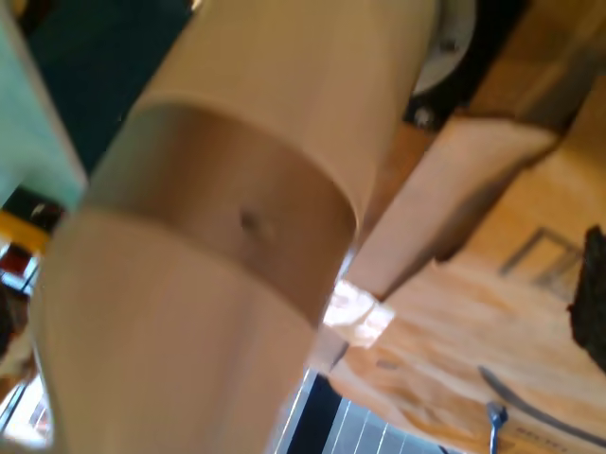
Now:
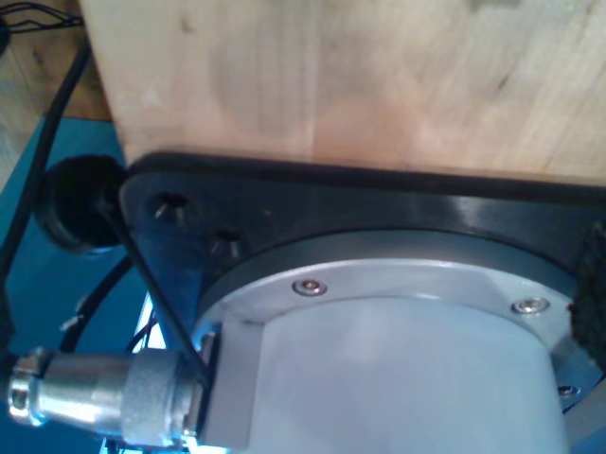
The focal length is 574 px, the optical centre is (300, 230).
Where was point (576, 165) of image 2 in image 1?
out of view
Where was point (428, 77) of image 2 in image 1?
out of view
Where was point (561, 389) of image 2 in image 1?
[450, 46]
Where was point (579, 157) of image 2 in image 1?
out of view
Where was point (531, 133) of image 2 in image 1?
out of view
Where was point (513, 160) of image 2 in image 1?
out of view
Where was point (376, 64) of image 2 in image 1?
out of view
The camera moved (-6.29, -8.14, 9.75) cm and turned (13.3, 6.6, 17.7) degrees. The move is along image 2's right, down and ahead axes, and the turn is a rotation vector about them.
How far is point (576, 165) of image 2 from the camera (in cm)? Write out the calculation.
In image 1: out of view, so can't triangulate
Estimated depth ≈ 12.6 cm
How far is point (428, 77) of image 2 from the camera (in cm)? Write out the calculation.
In image 1: out of view, so can't triangulate
Estimated depth ≈ 11.1 cm
